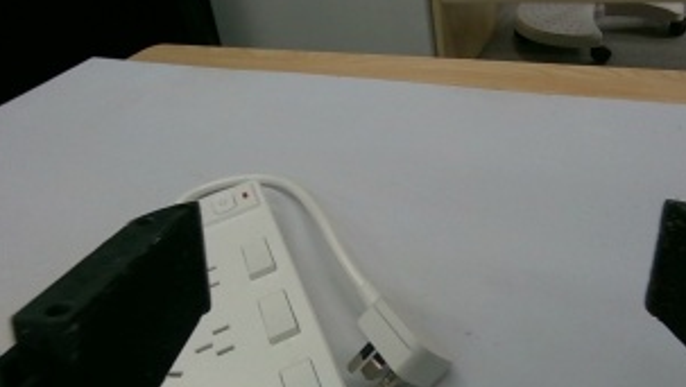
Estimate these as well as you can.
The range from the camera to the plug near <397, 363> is 19 centimeters.
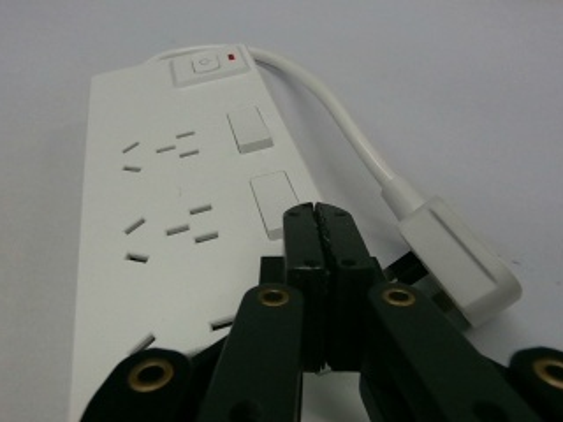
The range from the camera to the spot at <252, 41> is 26 centimeters.
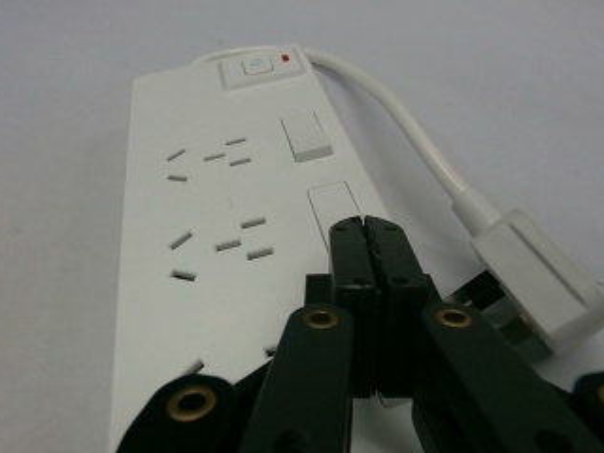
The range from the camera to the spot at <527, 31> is 24 centimeters.
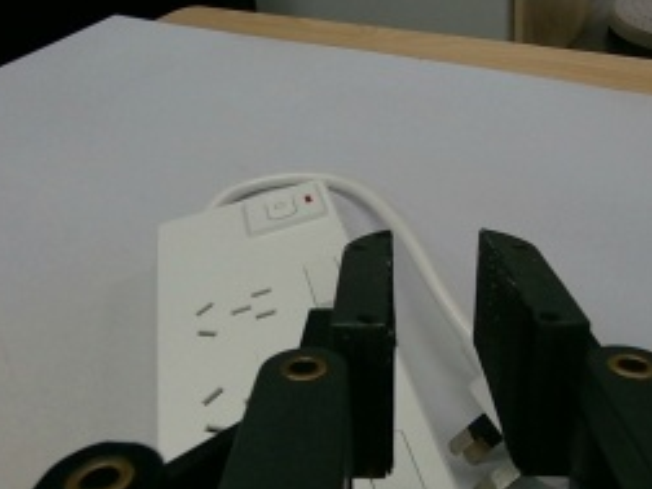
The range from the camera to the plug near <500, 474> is 17 centimeters.
